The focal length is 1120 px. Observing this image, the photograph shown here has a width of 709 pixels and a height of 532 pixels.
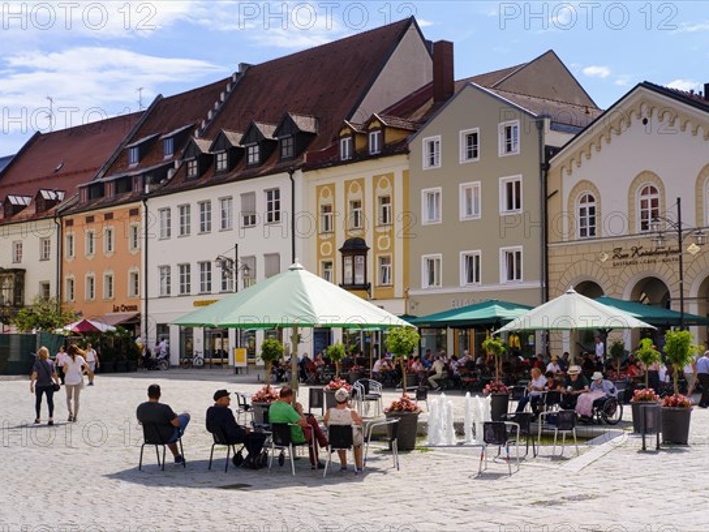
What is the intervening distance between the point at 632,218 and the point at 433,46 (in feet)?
55.8

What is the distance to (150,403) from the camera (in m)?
16.1

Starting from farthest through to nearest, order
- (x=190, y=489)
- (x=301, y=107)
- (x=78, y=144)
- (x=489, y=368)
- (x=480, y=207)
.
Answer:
1. (x=78, y=144)
2. (x=301, y=107)
3. (x=480, y=207)
4. (x=489, y=368)
5. (x=190, y=489)

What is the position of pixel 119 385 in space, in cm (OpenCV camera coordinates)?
(-828, 420, 3953)

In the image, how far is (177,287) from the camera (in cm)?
5960

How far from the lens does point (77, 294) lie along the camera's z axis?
220ft

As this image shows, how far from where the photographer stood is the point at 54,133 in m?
77.7

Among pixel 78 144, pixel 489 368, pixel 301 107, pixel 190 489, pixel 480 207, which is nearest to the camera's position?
pixel 190 489

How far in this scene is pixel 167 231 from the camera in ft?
198

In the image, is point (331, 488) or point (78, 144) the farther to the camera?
point (78, 144)

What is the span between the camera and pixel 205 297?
189 ft

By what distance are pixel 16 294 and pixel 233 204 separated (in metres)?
21.6

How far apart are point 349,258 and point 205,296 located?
1117 centimetres

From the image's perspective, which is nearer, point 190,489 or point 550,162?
point 190,489

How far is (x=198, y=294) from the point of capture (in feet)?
191

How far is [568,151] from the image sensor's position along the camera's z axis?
4139 centimetres

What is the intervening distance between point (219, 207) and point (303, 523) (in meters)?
46.3

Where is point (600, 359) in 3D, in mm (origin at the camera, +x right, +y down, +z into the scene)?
(7597, 2882, 34547)

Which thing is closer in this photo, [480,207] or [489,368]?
[489,368]

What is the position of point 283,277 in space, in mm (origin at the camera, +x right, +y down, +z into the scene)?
(-1188, 185, 18748)

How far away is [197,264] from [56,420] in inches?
1359

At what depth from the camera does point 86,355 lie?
40.9 metres

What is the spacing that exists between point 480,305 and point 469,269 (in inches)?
435
